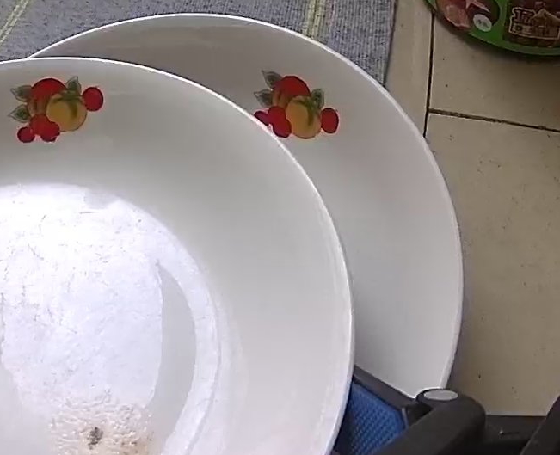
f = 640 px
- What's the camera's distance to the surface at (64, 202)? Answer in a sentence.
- The depth of the surface at (64, 202) is 16.8 cm.
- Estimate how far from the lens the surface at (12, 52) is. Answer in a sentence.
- The camera sees the surface at (12, 52) at a depth of 27.4 cm.
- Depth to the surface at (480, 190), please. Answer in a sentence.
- The z-distance from the camera to the surface at (480, 190) is 21.8 cm.
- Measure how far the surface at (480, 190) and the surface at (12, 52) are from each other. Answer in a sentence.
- The distance of the surface at (480, 190) from the surface at (12, 52) is about 21.5 cm.
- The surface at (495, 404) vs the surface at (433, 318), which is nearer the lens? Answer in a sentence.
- The nearer to the camera, of the surface at (495, 404) and the surface at (433, 318), is the surface at (433, 318).
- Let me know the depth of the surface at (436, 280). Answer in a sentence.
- The camera is separated from the surface at (436, 280) by 15.4 cm.
